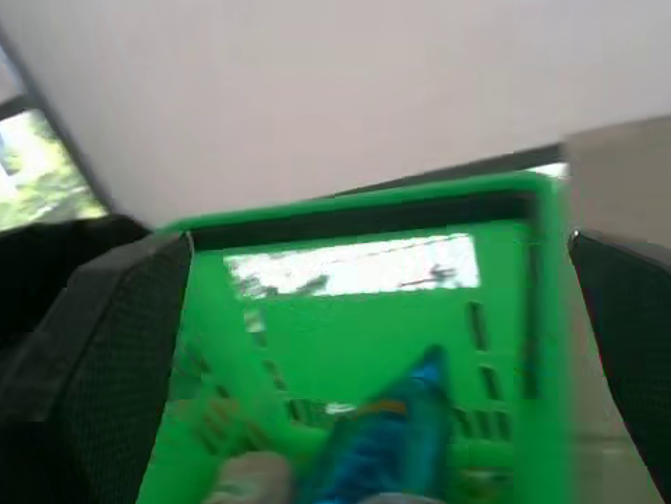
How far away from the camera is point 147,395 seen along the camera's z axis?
0.079 m

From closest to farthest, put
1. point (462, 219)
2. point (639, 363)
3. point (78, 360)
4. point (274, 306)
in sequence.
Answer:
point (78, 360)
point (639, 363)
point (462, 219)
point (274, 306)

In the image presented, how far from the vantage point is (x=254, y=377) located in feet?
1.234

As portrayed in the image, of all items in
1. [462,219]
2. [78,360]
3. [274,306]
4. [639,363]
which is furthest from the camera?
[274,306]

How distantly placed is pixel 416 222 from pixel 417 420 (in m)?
0.099

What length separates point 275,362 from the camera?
366 millimetres

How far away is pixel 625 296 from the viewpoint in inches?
3.30

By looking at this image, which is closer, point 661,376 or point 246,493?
point 661,376

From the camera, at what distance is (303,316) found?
344mm

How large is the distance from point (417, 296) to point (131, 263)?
239 millimetres

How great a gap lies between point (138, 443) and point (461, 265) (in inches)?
9.13

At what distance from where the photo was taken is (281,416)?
1.239 feet

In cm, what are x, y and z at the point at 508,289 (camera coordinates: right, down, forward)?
(8.7, 1.9, 27.9)

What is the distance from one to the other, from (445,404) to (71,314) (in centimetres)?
23.9

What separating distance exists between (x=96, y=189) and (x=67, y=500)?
1057mm

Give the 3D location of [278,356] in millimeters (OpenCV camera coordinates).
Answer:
(-37, 68, 363)

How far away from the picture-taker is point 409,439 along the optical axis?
263mm

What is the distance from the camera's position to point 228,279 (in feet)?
1.184

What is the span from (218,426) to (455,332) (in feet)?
0.568

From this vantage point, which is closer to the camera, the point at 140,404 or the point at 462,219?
the point at 140,404

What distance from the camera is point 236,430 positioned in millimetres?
378

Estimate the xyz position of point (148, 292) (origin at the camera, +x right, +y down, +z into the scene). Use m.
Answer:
(-0.027, 0.006, 0.080)
